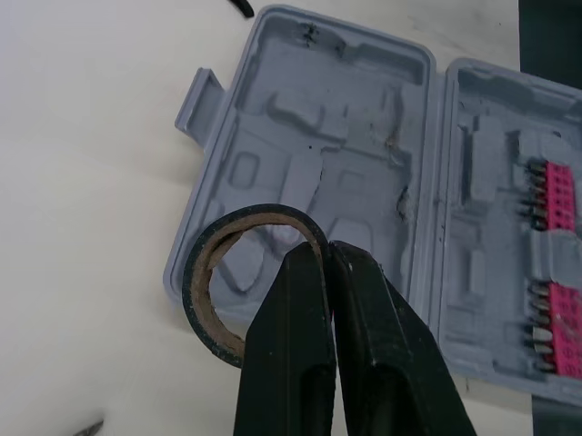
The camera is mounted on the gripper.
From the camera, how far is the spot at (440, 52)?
26.2 centimetres.
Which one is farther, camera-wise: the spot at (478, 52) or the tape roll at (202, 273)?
The spot at (478, 52).
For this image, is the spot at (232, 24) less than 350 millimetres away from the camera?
Yes.
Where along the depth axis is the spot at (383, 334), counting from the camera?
6.1 centimetres.
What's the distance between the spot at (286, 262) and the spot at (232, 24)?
22.1 centimetres.
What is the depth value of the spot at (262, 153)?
20.1 centimetres.
